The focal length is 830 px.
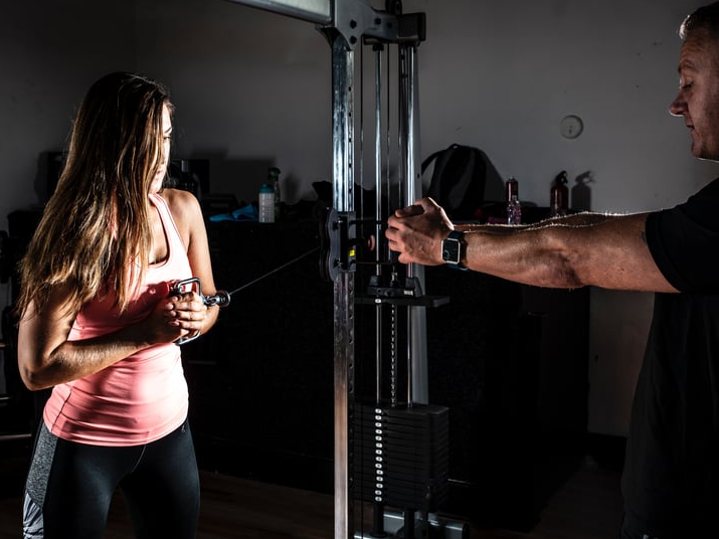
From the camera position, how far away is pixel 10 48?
4225 millimetres

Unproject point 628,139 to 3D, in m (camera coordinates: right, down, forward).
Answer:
(1.19, -0.58, 3.67)

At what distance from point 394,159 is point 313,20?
7.27 ft

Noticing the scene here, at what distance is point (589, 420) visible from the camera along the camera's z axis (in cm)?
389

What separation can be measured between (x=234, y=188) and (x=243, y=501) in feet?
6.04

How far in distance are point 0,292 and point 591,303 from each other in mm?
2936

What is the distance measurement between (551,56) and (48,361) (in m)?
2.91

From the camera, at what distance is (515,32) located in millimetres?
3841

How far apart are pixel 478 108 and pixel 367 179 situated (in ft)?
2.15

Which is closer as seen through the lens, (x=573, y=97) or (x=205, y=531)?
(x=205, y=531)

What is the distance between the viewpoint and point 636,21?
361 cm

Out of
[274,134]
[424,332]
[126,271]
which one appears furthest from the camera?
[274,134]

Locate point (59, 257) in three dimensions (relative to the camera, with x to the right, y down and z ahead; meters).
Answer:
(-0.55, -0.02, 1.51)

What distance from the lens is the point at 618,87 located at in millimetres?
3668

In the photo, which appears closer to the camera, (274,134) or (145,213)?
(145,213)

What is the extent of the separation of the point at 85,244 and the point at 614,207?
2749 millimetres

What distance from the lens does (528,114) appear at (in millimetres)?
3847

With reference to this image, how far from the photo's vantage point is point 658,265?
48.4 inches

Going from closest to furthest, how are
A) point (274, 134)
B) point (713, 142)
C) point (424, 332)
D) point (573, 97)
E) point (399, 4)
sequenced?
1. point (713, 142)
2. point (399, 4)
3. point (424, 332)
4. point (573, 97)
5. point (274, 134)

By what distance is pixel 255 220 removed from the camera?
12.3ft

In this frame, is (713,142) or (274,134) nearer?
(713,142)

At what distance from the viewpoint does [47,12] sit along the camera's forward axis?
4.42 meters

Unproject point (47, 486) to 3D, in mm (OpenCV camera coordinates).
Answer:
(-569, 395, 1513)
